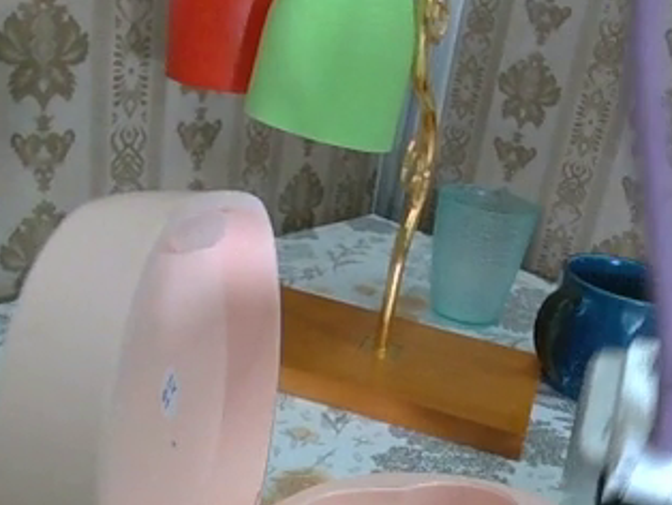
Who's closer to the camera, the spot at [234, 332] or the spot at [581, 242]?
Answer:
spot at [234, 332]
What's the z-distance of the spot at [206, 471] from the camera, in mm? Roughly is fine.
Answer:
87
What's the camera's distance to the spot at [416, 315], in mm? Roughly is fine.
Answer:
655
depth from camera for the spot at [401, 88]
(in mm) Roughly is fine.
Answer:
449
